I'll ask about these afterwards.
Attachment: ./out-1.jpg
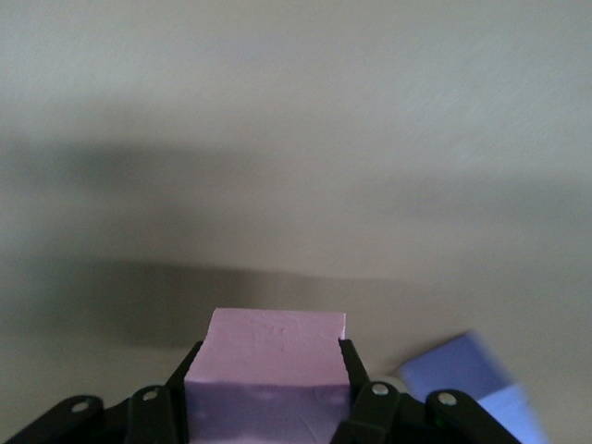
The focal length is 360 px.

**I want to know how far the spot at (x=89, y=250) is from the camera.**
About 10.0 inches.

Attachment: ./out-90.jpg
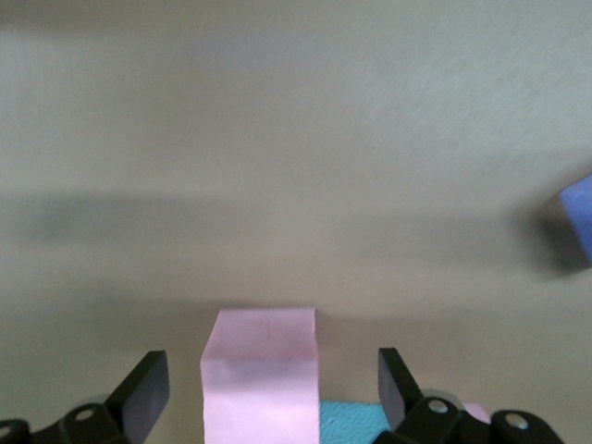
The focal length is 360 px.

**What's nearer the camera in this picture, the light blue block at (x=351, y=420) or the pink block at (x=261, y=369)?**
The pink block.

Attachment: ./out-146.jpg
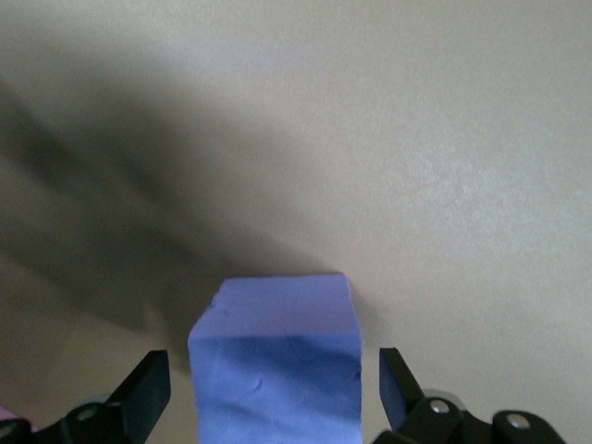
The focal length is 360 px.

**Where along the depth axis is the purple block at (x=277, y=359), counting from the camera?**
About 4.7 inches.

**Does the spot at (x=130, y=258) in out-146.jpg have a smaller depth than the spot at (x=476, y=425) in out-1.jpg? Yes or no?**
No.

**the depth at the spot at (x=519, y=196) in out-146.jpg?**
About 6.5 inches.

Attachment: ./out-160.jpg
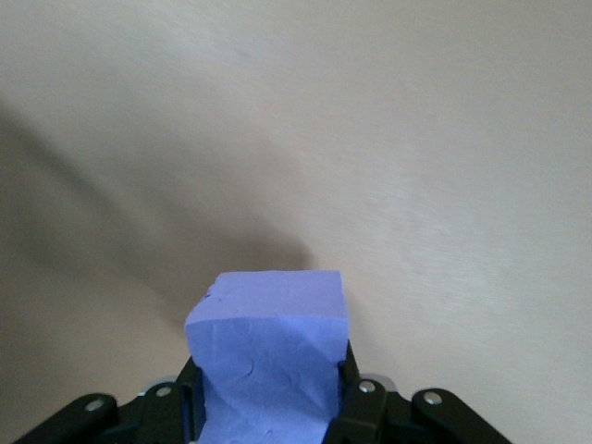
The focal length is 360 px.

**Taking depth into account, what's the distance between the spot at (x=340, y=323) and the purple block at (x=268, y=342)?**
About 1.0 inches.

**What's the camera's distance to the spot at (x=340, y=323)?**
About 4.9 inches.

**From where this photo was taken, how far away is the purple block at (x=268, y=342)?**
About 4.9 inches.

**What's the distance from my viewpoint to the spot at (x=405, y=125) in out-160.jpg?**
About 8.0 inches.

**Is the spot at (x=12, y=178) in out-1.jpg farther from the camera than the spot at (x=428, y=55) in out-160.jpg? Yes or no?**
Yes.

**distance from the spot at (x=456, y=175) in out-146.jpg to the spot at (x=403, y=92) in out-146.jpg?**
About 1.8 inches.

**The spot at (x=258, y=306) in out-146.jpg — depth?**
About 5.6 inches.

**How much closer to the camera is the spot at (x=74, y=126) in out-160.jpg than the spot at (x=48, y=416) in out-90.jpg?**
2.2 inches.

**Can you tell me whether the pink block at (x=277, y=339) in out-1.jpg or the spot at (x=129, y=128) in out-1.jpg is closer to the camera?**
The pink block at (x=277, y=339) in out-1.jpg.

